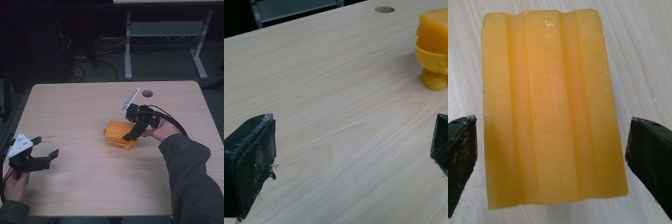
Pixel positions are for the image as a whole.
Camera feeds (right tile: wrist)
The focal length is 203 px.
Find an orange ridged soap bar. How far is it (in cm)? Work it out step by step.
Position in the image: (551, 107)
Edge pixels: (483, 112), (613, 100)
Apparent size = √((613 - 483)² + (112 - 100)²) = 131 px
Actual size ≈ 6.9 cm
Distance = focal length × actual size / apparent size = 203 × 6.9 / 131 = 10.7 cm
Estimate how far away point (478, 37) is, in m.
0.206
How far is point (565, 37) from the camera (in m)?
0.112
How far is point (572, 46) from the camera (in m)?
0.111
